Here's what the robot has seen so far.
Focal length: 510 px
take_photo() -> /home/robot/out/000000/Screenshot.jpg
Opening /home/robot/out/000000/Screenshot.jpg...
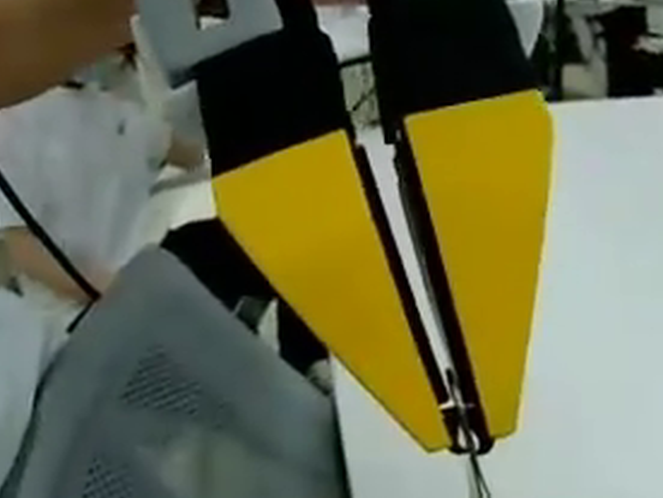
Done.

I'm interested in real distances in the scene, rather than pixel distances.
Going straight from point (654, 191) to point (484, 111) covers 0.505 m.
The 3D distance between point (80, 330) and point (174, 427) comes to 0.066 m.
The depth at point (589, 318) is 0.336 m.
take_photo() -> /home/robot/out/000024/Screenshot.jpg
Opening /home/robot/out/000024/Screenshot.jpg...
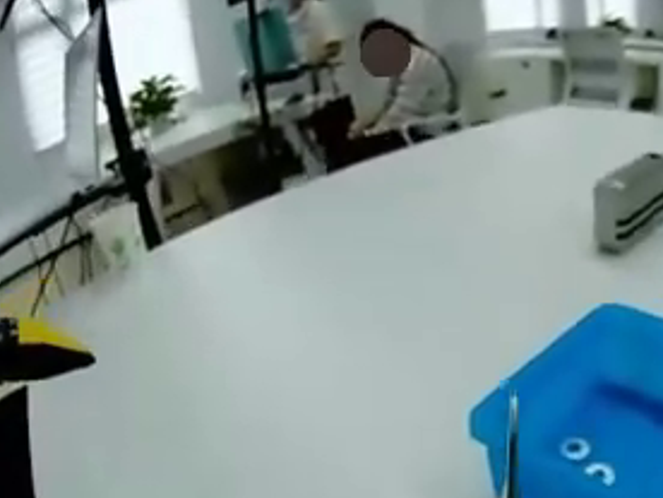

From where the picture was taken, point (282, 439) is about 0.301 m away.
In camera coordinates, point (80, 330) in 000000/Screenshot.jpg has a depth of 0.225 m.
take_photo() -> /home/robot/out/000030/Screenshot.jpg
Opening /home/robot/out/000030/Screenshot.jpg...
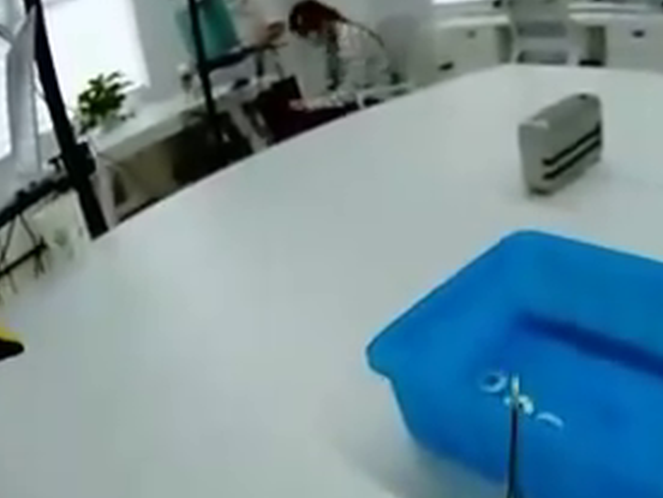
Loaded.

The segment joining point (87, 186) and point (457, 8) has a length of 5.287 m.
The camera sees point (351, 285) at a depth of 0.368 m.
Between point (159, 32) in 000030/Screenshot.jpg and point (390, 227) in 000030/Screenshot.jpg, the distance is 4.519 m.
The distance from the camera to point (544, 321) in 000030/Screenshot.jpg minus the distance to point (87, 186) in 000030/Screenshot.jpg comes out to -0.600 m.
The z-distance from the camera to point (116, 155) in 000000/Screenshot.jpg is 0.999 m.
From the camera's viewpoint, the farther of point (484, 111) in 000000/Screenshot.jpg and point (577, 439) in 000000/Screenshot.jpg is point (577, 439) in 000000/Screenshot.jpg.
